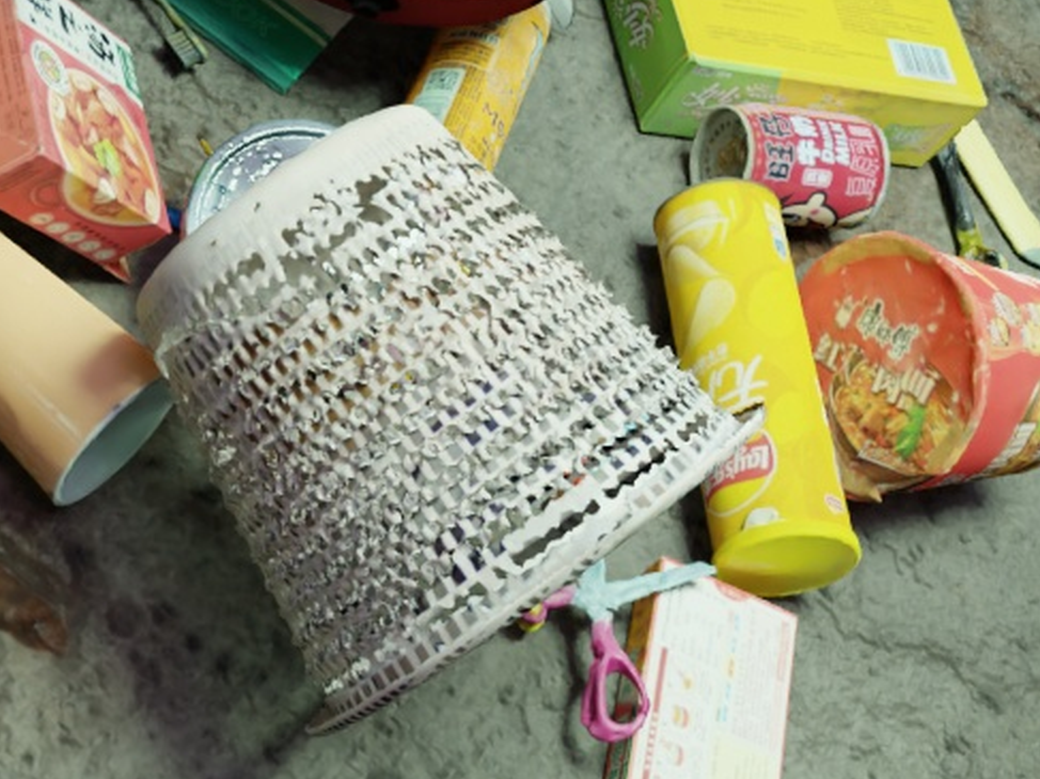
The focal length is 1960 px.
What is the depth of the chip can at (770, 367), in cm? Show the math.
Opposite edges: (701, 182), (796, 594)
Physical size across the line of sight ≈ 21.8 cm
Size in pixels = √((796 - 701)² + (594 - 182)²) = 423 px
Depth = focal length × physical size / size in pixels = 1960 × 21.8 / 423 = 101.0 cm
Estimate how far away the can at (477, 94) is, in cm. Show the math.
Opposite edges: (564, 0), (483, 165)
Physical size across the line of sight ≈ 10.1 cm
Size in pixels = √((564 - 483)² + (165 - 0)²) = 184 px
Depth = focal length × physical size / size in pixels = 1960 × 10.1 / 184 = 107.6 cm
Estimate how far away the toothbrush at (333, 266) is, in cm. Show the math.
Opposite edges: (140, 293), (487, 220)
Physical size across the line of sight ≈ 17.7 cm
Size in pixels = √((487 - 140)² + (293 - 220)²) = 355 px
Depth = focal length × physical size / size in pixels = 1960 × 17.7 / 355 = 97.7 cm
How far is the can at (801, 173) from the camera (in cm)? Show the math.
Opposite edges: (689, 152), (888, 178)
Physical size across the line of sight ≈ 11.3 cm
Size in pixels = √((888 - 689)² + (178 - 152)²) = 201 px
Depth = focal length × physical size / size in pixels = 1960 × 11.3 / 201 = 110.2 cm
